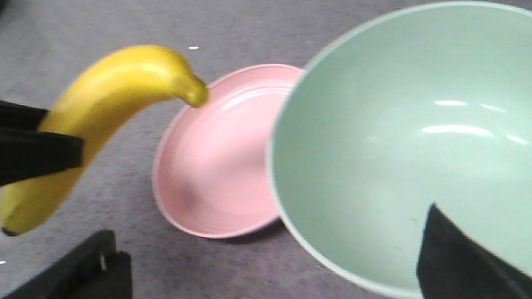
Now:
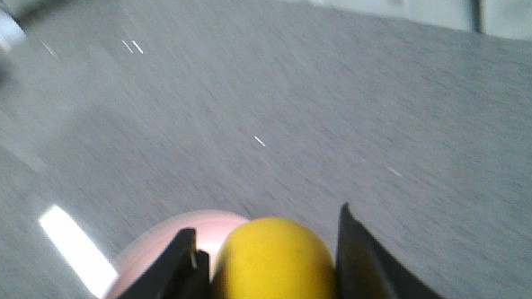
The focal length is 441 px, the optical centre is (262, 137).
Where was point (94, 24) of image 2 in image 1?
[27, 34]
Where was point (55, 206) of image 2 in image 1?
hidden
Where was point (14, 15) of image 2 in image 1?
out of view
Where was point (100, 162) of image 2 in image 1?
hidden
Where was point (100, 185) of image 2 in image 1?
hidden
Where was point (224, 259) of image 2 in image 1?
moved
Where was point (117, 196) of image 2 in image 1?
hidden
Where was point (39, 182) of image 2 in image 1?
hidden
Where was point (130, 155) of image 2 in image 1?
hidden
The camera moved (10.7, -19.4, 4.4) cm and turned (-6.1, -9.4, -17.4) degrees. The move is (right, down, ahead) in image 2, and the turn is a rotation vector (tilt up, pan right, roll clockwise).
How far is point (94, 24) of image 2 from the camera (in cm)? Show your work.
Match in image 1: (27, 34)
Lens distortion: small
With the camera's turn undone = (27, 34) rotated by (6.1, 9.4, 17.4) degrees = (151, -62)
Disparity in y = -62 - 24 = -86 px
Pixels from centre = -62 - 137 = -199 px
Depth = (focal length * move down - pixels from centre * move ahead) / disparity = (441 * (-19.4) - (-199) * 4.4) / (-86) = (-8555.4 - (-875.6)) / (-86) = -7679.8 / (-86) = 89.3 cm
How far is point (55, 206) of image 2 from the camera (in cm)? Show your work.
Match in image 1: hidden, so can't triangulate
Depth by eye ~ 58.0 cm
